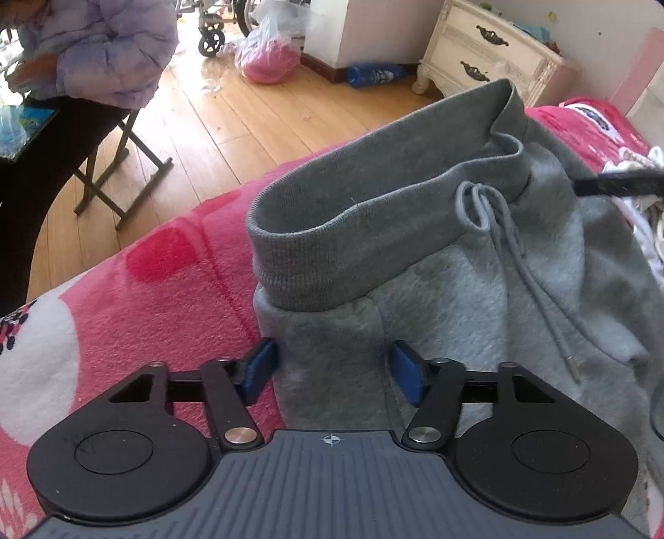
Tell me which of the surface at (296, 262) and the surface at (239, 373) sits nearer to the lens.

surface at (239, 373)

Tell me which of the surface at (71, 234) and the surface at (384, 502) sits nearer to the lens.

surface at (384, 502)

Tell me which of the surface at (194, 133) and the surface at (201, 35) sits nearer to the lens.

surface at (194, 133)

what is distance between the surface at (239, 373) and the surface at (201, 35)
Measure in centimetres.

160.2

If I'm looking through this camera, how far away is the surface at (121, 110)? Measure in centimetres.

43.6

